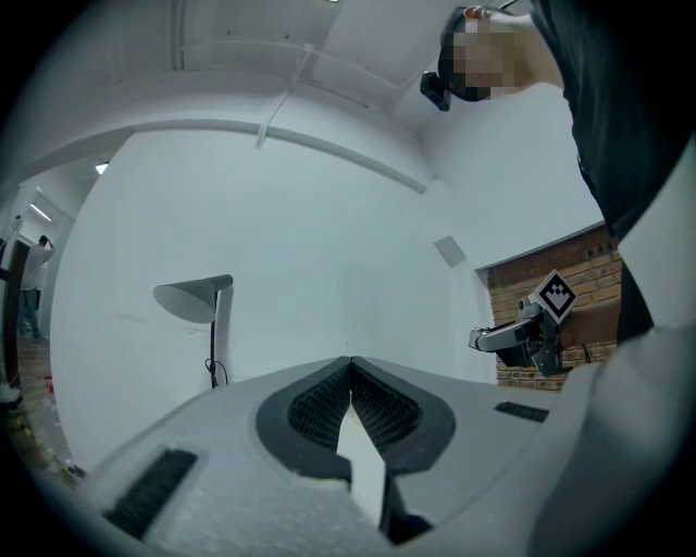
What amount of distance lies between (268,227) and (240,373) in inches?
22.81

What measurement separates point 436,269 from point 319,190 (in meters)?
0.88

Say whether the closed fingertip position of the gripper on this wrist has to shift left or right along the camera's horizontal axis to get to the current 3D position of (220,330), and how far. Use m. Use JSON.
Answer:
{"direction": "left", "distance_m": 0.463}

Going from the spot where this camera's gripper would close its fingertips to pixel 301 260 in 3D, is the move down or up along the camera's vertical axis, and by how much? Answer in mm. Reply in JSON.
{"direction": "up", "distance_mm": 130}

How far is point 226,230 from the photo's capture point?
563 millimetres

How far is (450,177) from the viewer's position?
1.14 metres

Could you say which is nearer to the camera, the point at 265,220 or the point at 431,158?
the point at 265,220

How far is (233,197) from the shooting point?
600 millimetres

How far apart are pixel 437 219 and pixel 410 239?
14.37 inches

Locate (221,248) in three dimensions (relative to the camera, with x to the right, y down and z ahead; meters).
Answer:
(-0.499, -0.118, 0.540)

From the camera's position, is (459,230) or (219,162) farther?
(459,230)

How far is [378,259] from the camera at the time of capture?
0.84 metres

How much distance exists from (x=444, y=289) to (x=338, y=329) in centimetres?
78.1

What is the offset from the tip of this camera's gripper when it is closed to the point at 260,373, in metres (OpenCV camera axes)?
(-0.325, 0.286, 0.386)

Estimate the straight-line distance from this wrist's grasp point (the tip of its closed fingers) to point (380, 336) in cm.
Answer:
67.0

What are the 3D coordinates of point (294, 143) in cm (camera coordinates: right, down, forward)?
(-34.2, -84.6, 81.8)

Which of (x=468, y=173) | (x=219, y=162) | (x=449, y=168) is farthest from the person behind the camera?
(x=449, y=168)

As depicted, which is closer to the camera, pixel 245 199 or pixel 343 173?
pixel 245 199

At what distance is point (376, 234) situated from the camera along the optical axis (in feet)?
2.88

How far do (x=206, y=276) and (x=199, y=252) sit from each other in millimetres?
105

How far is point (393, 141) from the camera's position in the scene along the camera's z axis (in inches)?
46.62

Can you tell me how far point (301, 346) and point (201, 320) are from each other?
362 mm

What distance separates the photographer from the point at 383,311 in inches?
30.34

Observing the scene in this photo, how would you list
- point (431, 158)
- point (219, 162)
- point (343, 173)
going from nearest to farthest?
point (219, 162)
point (343, 173)
point (431, 158)

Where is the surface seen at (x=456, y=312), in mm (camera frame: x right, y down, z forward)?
(736, 234, 1000)

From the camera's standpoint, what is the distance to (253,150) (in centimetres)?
69.5

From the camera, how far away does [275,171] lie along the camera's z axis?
71.9cm
